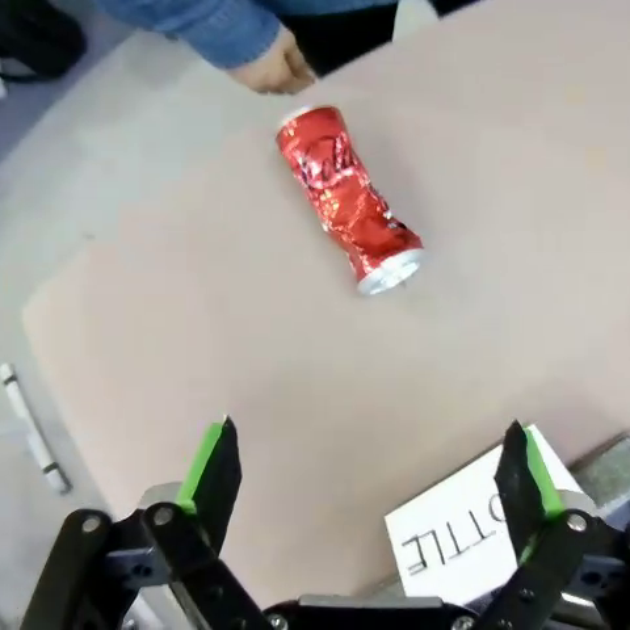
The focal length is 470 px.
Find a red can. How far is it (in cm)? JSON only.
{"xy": [347, 197], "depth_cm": 28.7}
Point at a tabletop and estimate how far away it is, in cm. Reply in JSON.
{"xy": [544, 236], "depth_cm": 30.5}
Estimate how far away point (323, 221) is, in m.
0.296
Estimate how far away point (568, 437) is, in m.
0.302
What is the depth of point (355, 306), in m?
0.317
